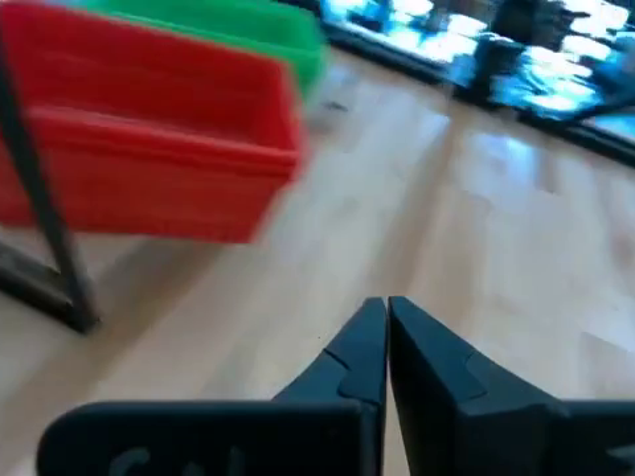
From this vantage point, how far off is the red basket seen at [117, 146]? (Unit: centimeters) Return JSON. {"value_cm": 18.6}
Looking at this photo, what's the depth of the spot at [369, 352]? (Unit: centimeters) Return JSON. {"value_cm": 7.4}
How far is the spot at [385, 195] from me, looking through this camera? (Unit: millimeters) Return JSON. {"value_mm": 399}
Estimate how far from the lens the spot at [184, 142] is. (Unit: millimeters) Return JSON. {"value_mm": 193}
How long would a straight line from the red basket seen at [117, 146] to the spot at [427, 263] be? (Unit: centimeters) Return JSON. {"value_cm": 23.7}
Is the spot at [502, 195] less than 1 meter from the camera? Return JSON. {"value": true}
